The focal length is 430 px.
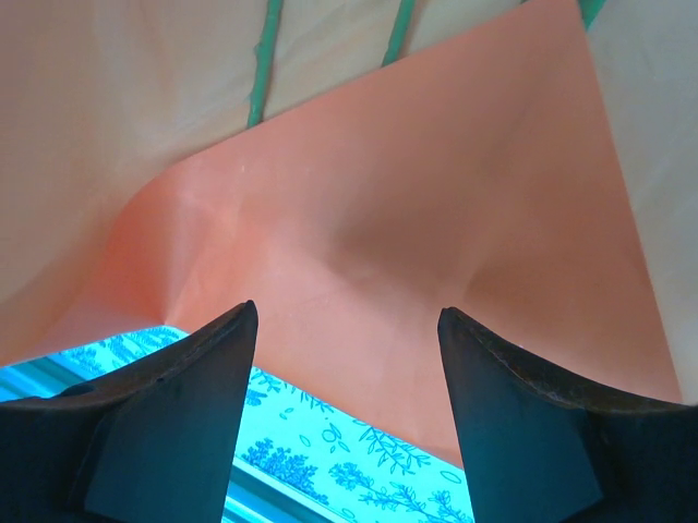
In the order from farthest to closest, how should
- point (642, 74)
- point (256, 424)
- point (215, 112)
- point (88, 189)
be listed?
point (256, 424) → point (88, 189) → point (215, 112) → point (642, 74)

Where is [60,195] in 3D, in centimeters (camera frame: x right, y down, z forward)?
(-14.3, -3.2, 20.8)

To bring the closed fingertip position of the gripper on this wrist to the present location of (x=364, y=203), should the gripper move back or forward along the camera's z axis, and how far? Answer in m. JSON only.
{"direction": "forward", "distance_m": 0.030}

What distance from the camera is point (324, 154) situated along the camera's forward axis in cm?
17.7

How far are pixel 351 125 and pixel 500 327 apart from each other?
105mm

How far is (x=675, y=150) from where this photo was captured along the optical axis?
15.1 centimetres

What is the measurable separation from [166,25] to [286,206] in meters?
0.087

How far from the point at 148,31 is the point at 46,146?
78mm

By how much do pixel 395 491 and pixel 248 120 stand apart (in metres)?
0.197

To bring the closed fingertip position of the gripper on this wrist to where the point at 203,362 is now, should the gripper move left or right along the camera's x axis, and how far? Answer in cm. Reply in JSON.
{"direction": "left", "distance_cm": 3.2}

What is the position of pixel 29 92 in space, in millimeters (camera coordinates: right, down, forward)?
(-147, -77, 195)

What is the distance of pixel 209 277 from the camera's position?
0.206 meters

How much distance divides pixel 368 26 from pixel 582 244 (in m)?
0.117

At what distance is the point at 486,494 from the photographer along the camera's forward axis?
3.81 inches

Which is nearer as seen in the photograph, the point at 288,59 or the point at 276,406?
the point at 288,59

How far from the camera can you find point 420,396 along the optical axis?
0.665 ft

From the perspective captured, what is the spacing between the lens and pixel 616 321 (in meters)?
0.174

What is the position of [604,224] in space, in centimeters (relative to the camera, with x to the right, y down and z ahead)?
(9.7, -1.3, 16.3)

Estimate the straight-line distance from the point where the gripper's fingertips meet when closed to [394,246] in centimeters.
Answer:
4.6

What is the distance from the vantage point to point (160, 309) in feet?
0.714

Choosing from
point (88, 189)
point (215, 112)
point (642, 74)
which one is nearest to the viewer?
point (642, 74)

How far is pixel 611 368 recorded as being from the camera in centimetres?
18.0

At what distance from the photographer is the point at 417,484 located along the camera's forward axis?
0.219m

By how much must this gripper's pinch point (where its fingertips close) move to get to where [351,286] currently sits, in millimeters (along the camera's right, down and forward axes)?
(2, -7, 43)

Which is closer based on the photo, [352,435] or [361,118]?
[361,118]

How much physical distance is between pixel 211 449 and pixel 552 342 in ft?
0.472

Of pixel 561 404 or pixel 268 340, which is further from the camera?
pixel 268 340
